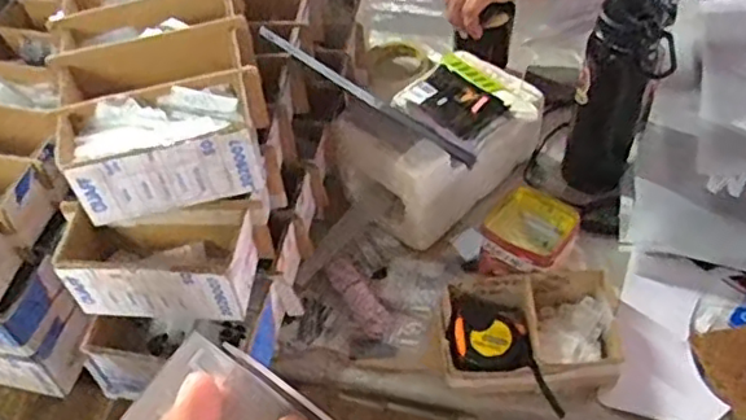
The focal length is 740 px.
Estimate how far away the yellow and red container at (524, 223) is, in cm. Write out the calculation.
Endpoints: (490, 210), (568, 249)
Actual size: about 9.7 cm
Size in the image = sqrt((568 - 490)^2 + (249 - 210)^2) = 87 px
Distance from the camera = focal length * actual size / size in the image = 740 * 9.7 / 87 = 82.5 cm
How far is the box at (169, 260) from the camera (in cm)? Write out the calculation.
Endpoints: (51, 260), (259, 260)
Actual size: about 18.4 cm
Size in the image = 259 - 51 = 208 px
Distance from the camera = focal length * actual size / size in the image = 740 * 18.4 / 208 = 65.5 cm
